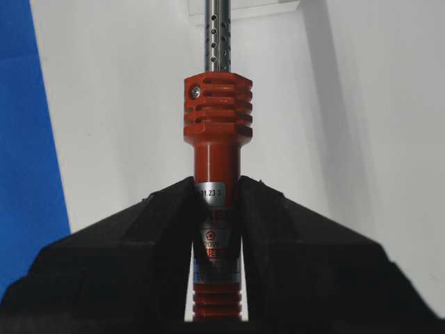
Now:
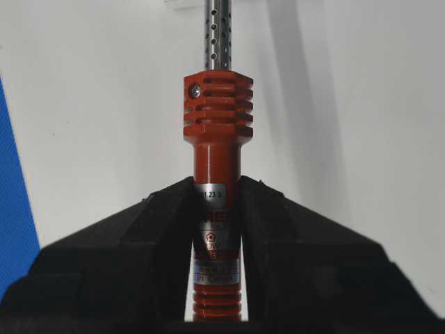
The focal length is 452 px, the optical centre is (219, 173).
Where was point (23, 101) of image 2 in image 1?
[64, 107]
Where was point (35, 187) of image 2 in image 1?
[71, 186]
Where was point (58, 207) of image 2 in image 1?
[92, 204]
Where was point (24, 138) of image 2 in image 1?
[63, 140]
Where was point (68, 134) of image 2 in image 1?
[103, 136]
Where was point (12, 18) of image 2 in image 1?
[57, 35]
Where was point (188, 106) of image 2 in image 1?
on the gripper
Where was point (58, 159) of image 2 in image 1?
[93, 159]
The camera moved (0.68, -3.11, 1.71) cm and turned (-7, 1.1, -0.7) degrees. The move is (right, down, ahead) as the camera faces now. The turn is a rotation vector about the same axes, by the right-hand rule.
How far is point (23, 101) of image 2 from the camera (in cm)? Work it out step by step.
Same point in image 1: (64, 107)
Lens distortion: small
Corrected for the turn = (64, 107) rotated by (7, -1.1, 0.7) degrees = (51, 47)
Disparity in y = 47 − 101 = -54 px
Pixels from centre = 47 − 173 = -126 px
Depth = (focal length × move down − pixels from centre × move ahead) / disparity = (452 × (-3.11) − (-126) × 1.71) / (-54) = (-1405.72 − (-215.46)) / (-54) = -1190.26 / (-54) = 22.0 cm
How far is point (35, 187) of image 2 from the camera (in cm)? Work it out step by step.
Same point in image 1: (71, 186)
Lens distortion: small
Corrected for the turn = (71, 186) rotated by (7, -1.1, 0.7) degrees = (61, 129)
Disparity in y = 129 − 187 = -58 px
Pixels from centre = 129 − 173 = -44 px
Depth = (focal length × move down − pixels from centre × move ahead) / disparity = (452 × (-3.11) − (-44) × 1.71) / (-58) = (-1405.72 − (-75.24)) / (-58) = -1330.48 / (-58) = 22.9 cm
